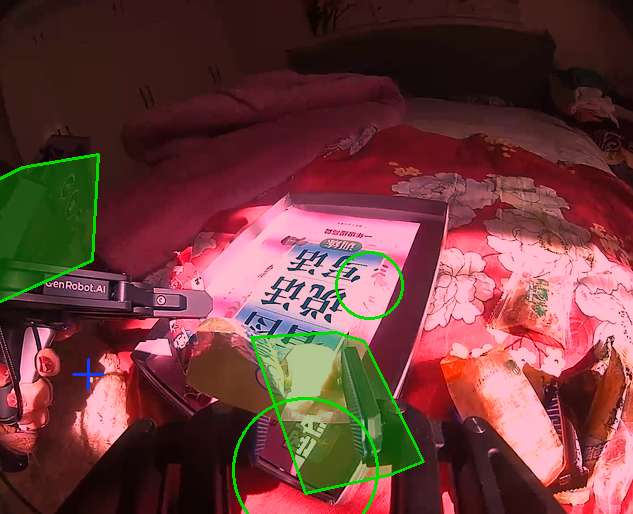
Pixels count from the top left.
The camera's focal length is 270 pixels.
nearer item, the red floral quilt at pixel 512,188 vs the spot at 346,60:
the red floral quilt at pixel 512,188
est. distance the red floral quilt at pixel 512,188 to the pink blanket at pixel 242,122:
694 millimetres
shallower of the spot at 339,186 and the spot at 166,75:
the spot at 339,186
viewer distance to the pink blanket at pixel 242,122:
705 millimetres
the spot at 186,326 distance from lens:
177 millimetres
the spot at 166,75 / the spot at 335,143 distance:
2272 millimetres
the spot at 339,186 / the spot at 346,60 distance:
2002 millimetres
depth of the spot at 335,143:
596 millimetres
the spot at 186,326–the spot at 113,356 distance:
189 millimetres
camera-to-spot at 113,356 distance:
251 millimetres
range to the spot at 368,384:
88 millimetres
